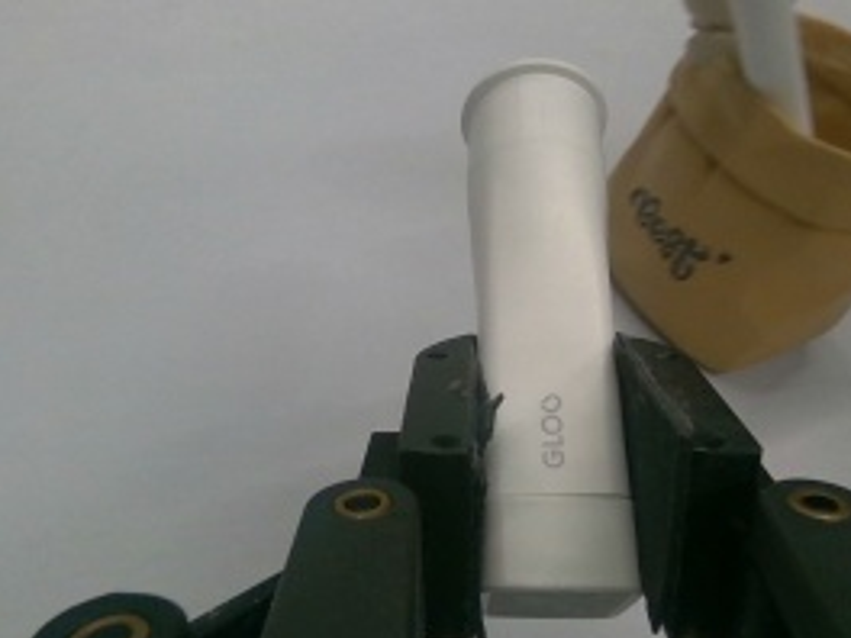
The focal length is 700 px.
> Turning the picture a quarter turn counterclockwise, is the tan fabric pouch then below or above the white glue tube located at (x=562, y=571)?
above
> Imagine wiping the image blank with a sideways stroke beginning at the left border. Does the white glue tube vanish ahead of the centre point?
no
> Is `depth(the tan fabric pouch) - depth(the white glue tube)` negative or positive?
positive
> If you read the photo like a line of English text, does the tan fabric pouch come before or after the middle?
after
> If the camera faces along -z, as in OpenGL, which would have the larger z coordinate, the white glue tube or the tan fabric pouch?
the white glue tube
